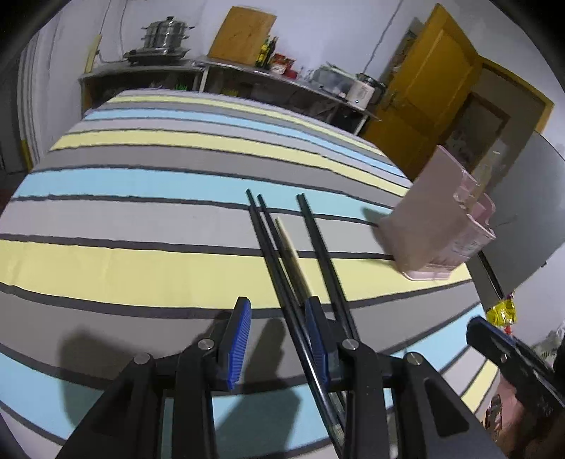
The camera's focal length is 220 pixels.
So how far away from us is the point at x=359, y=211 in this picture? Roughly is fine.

28 cm

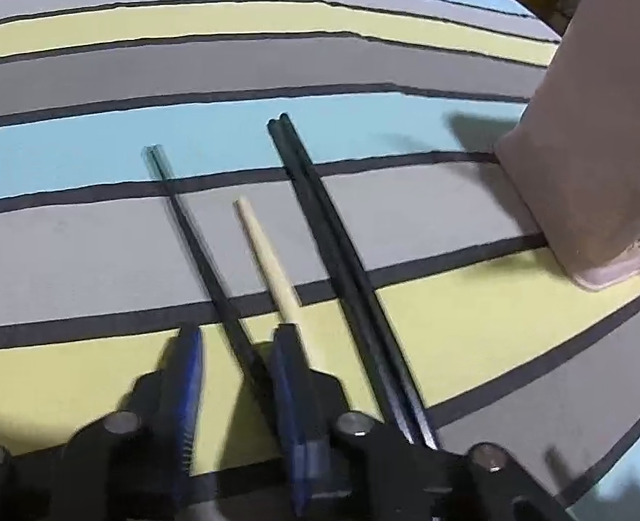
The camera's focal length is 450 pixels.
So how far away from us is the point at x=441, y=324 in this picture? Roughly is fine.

15 cm

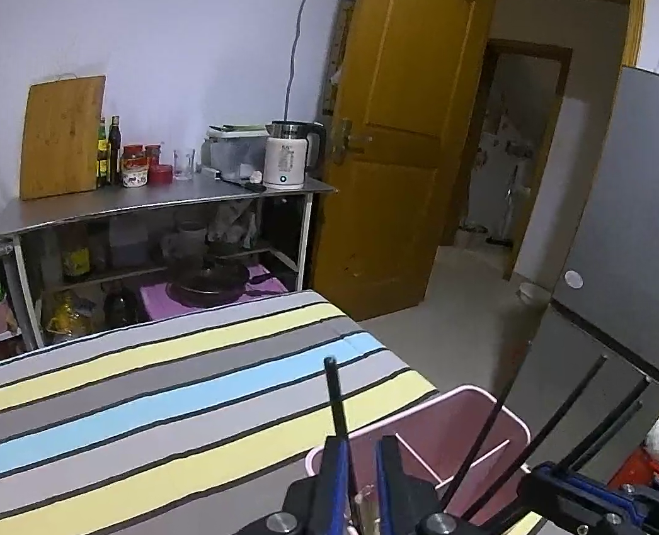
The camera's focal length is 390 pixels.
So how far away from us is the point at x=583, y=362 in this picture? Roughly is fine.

94 cm

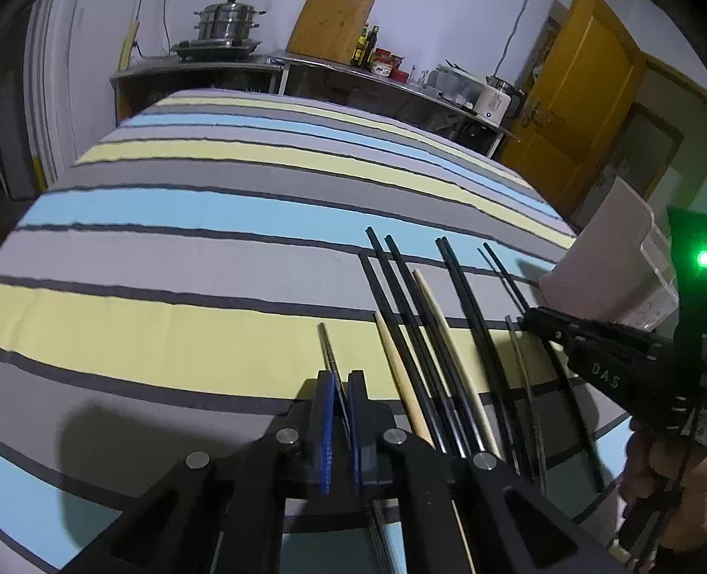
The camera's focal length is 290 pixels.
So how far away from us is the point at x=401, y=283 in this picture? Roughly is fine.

19 cm

